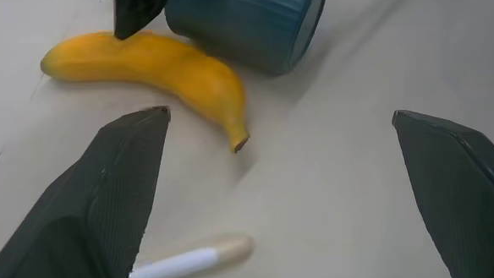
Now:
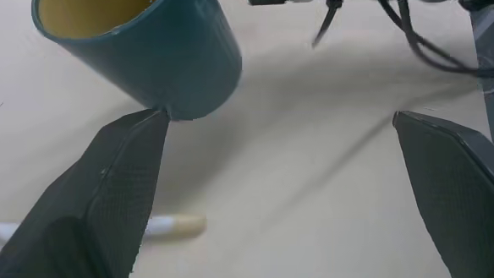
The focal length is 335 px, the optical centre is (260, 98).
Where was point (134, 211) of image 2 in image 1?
on the gripper
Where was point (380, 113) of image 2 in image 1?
[412, 90]
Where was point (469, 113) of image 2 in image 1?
out of view
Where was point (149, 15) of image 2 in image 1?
moved
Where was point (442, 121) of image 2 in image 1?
on the gripper
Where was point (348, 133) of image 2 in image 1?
[381, 123]
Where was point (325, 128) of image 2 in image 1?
[354, 122]
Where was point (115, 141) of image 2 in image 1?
on the gripper
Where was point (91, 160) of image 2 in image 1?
on the gripper
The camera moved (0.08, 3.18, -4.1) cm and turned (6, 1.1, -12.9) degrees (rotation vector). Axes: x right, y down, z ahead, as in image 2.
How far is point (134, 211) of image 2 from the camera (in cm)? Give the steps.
In image 1: it moves with the camera, so can't triangulate
Depth: about 7.2 cm
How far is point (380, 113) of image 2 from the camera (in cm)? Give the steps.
In image 1: (412, 90)
Lens distortion: small
With the camera's turn undone = (412, 90) rotated by (-6, -1.1, 12.9) degrees = (400, 158)
Parallax in y = 158 - 113 = 45 px
Pixels from centre = 158 - 98 = 60 px
Depth = (focal length * move down - pixels from centre * move ahead) / parallax = (335 * 3.18 - 60 * (-4.1)) / 45 = (1065.3 - (-246)) / 45 = 1311.3 / 45 = 29.1 cm
